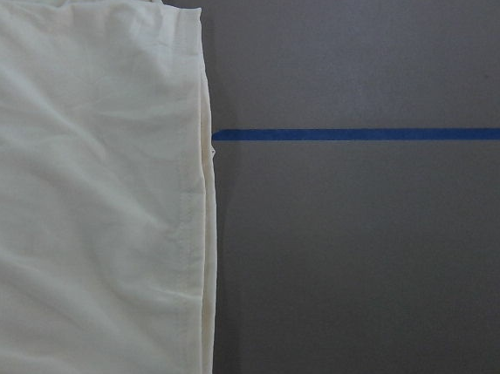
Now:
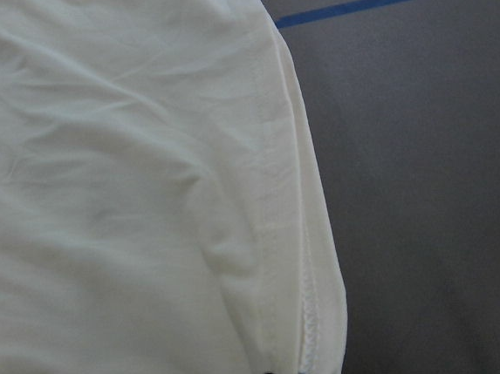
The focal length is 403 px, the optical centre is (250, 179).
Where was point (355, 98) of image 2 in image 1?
[261, 226]
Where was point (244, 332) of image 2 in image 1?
out of view
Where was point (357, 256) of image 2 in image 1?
[227, 370]
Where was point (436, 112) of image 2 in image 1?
[322, 255]
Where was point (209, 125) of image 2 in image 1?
[132, 230]
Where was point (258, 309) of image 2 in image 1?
out of view
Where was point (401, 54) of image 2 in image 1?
[309, 193]
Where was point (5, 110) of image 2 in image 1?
out of view
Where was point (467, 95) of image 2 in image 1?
[350, 245]
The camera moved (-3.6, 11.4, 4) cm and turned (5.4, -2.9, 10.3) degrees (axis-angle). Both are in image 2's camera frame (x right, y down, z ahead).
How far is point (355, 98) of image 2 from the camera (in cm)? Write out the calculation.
Same point in image 1: (261, 226)
Lens distortion: small
Without the rotation = (261, 226) rotated by (-5.4, 2.9, -10.3) degrees = (294, 260)
Parallax in y = 260 − 98 = 162 px
Pixels from centre = 260 − 179 = 81 px
Depth = (focal length × move down − pixels from centre × move ahead) / parallax = (403 × 11.4 − 81 × 4) / 162 = (4594.2 − 324) / 162 = 4270.2 / 162 = 26.4 cm
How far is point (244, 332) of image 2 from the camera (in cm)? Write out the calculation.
Same point in image 1: out of view, so can't triangulate
Depth by eye ≈ 19.3 cm
